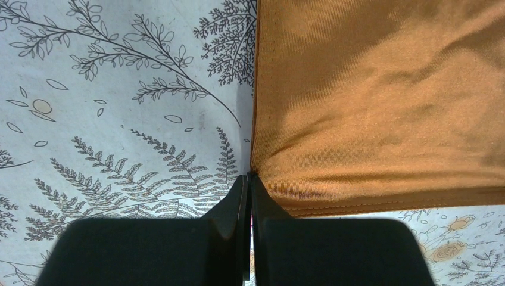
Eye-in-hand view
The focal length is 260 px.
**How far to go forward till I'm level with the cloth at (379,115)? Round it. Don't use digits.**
two centimetres

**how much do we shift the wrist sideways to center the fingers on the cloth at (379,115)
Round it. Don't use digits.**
right seven centimetres

